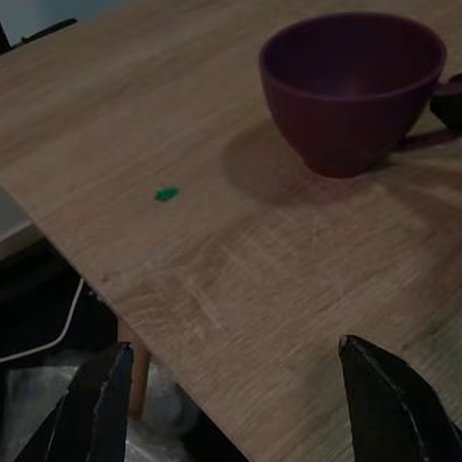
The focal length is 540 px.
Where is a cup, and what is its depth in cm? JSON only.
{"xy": [351, 84], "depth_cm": 34.2}
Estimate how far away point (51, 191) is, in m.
0.363
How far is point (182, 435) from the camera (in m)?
0.839
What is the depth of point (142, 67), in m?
0.465
